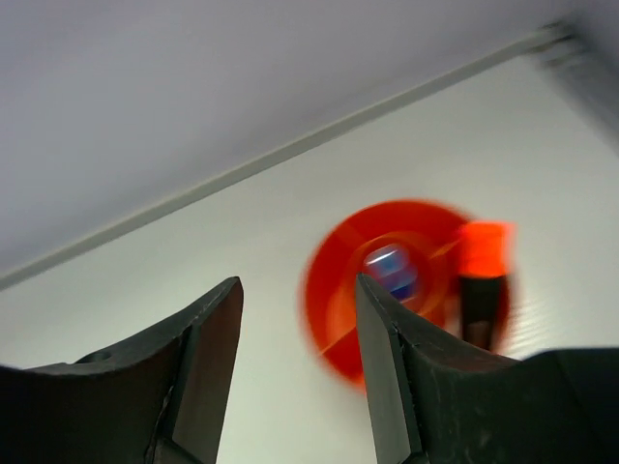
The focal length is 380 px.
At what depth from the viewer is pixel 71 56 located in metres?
0.384

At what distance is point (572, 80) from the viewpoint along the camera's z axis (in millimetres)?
403

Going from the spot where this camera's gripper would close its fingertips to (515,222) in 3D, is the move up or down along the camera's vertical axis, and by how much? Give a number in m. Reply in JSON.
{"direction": "up", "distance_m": 0.030}

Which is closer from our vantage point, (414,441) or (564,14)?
(414,441)

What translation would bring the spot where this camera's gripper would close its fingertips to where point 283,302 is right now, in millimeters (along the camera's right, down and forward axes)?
(-24, 52, 254)

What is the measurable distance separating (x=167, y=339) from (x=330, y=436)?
287mm

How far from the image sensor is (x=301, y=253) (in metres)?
0.424

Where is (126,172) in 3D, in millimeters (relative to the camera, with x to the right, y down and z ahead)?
(-258, -87, 530)

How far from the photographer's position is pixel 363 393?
331 millimetres

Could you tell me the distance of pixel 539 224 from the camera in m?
0.345

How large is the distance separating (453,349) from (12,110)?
524mm

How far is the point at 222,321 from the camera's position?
113 millimetres

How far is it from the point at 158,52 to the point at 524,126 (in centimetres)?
39.3

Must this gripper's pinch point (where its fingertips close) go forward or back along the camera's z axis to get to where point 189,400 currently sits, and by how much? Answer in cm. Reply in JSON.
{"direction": "back", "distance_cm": 6.6}

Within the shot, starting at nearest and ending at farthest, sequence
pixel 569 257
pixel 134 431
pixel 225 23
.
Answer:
1. pixel 134 431
2. pixel 569 257
3. pixel 225 23

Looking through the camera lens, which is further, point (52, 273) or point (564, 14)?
point (52, 273)

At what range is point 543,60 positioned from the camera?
431 millimetres

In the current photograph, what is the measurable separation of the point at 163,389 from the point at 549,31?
0.566 meters

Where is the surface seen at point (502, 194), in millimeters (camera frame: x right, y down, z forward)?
(186, -39, 370)

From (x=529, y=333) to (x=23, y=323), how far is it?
63.5cm

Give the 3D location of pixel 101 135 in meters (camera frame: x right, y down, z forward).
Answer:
(-0.262, -0.123, 0.472)

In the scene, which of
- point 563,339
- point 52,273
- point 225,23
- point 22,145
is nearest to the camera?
point 563,339

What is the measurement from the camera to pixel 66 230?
604 millimetres

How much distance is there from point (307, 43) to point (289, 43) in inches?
0.77

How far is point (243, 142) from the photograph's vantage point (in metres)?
0.521

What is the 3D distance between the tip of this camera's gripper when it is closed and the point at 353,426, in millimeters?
229

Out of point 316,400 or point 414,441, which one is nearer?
point 414,441
